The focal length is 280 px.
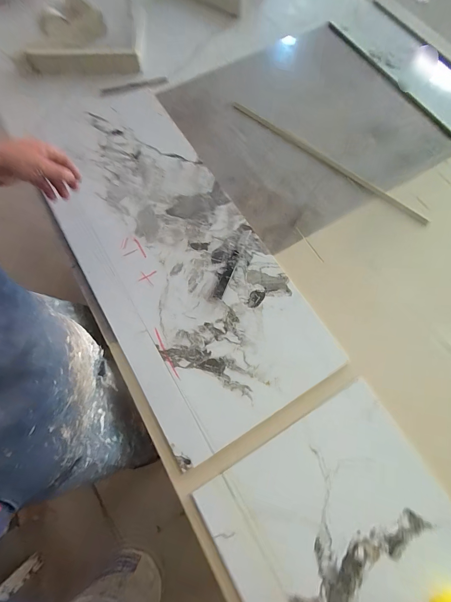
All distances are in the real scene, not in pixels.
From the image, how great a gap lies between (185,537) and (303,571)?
86.2 cm

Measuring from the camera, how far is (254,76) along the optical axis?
90.4 cm

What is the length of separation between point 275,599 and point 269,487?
0.149 meters

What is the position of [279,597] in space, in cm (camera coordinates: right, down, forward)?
(8.6, 47.2, 45.1)

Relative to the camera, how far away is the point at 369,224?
68.5 cm

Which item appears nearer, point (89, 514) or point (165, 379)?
point (165, 379)

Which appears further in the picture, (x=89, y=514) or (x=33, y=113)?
(x=89, y=514)

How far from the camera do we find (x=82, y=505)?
45.01 inches

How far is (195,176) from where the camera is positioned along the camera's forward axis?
719 mm

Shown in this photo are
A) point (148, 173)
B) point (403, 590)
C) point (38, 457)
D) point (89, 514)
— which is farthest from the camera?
point (89, 514)

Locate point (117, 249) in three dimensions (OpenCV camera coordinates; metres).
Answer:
(-0.248, -0.119, 0.651)

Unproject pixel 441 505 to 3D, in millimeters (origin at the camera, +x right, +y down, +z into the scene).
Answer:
(369, 349, 484)

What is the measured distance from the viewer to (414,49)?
0.798 m

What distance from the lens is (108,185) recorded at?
71.5cm

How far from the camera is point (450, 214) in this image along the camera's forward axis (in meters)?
0.641

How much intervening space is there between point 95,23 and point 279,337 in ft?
3.625

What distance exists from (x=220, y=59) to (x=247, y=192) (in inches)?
23.41

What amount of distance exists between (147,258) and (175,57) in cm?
89.0

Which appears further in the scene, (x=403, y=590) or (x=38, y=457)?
(x=403, y=590)

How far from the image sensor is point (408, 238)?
66.3 centimetres

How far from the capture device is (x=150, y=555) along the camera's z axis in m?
1.070

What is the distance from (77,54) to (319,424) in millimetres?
1208

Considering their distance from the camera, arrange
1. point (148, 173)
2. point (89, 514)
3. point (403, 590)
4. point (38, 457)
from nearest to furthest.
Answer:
point (38, 457)
point (403, 590)
point (148, 173)
point (89, 514)
